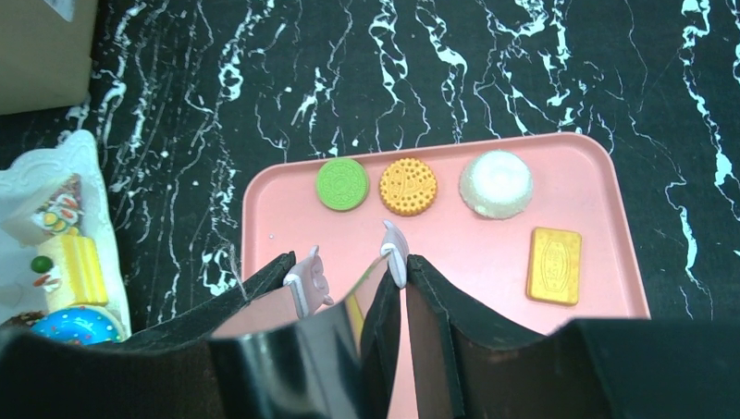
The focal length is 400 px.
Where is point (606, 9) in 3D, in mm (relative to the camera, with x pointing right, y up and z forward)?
(219, 185, 370)

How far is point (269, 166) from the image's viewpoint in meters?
0.354

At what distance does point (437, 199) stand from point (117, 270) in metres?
0.283

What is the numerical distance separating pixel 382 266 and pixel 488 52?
12.29 inches

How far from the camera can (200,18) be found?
433 millimetres

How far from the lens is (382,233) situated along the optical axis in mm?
335

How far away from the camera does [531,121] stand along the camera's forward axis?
1.146 ft

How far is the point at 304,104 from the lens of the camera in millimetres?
385

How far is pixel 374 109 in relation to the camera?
0.373 meters

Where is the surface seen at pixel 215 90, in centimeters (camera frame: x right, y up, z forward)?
(-15.6, 12.0, 40.4)

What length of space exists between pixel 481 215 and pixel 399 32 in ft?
0.652

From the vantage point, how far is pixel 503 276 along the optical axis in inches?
12.32

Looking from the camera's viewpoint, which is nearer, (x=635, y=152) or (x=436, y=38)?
(x=635, y=152)

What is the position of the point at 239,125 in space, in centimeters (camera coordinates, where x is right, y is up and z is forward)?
(-12.7, 8.1, 38.9)

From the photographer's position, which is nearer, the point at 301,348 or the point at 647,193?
the point at 301,348

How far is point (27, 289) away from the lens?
1.144 feet

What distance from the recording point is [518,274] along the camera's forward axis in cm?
31.2

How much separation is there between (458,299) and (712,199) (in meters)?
0.328

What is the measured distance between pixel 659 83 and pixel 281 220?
34.7 cm

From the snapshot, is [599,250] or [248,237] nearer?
[599,250]

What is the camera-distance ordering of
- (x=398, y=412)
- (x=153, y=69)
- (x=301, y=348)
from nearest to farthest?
(x=301, y=348) → (x=398, y=412) → (x=153, y=69)

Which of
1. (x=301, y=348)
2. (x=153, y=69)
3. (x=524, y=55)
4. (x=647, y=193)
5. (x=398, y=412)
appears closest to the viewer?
(x=301, y=348)

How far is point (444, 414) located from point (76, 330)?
337mm
